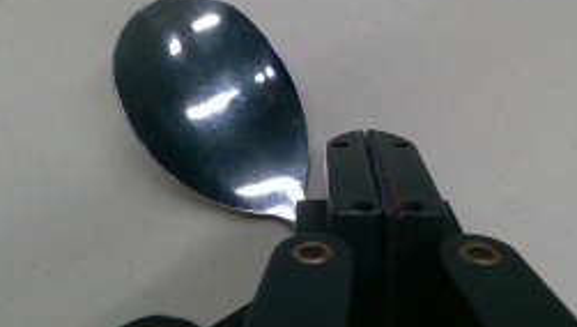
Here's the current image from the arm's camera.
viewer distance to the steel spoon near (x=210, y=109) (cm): 11
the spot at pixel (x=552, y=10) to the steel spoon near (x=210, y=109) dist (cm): 10
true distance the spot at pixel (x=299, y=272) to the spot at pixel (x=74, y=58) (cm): 9
